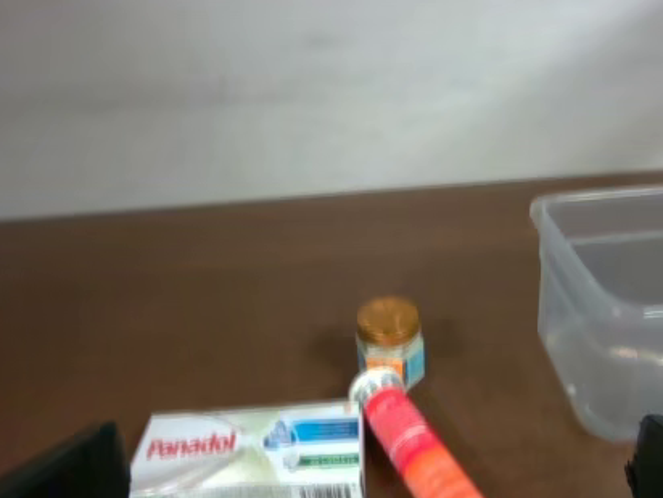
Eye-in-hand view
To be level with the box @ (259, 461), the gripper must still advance 12.3 cm.
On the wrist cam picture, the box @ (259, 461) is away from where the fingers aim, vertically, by 13.5 cm down.
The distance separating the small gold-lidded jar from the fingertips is 22.5 cm.
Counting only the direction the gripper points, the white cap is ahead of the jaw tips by 17.4 cm.
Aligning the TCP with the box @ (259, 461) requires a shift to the left.
